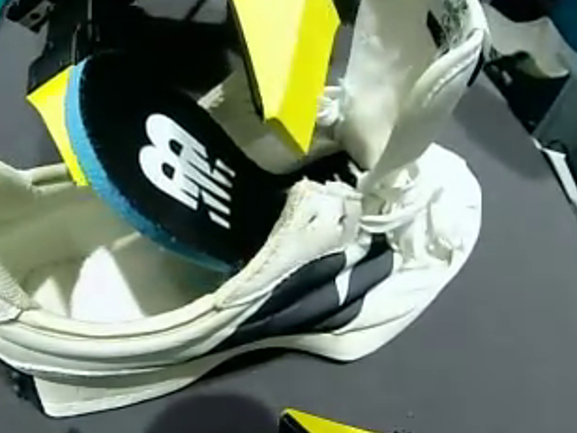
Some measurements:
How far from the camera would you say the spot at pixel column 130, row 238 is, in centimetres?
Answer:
16.5cm.
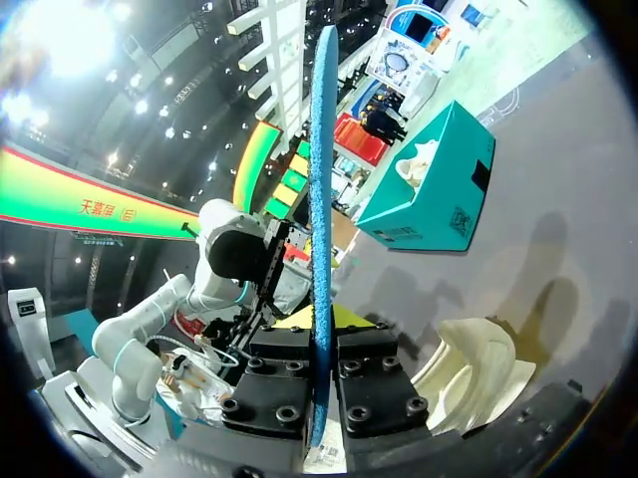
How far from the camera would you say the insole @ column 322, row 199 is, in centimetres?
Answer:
7.4cm.
